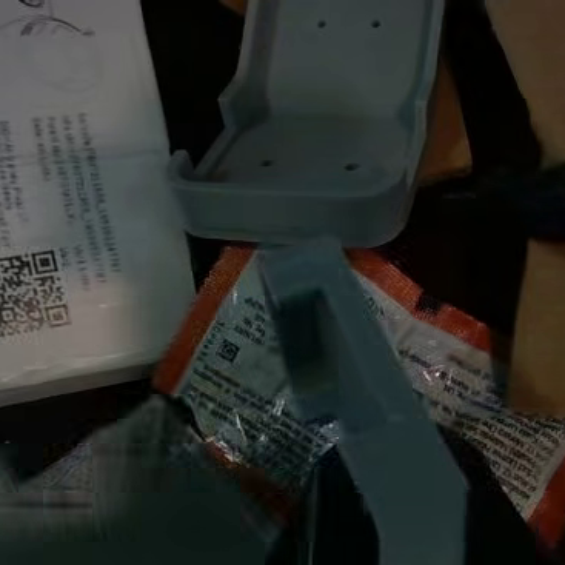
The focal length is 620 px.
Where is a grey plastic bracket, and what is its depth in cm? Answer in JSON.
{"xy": [296, 106], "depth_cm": 16.7}
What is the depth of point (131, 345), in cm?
14.4
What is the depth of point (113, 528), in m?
0.126
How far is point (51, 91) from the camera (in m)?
0.158
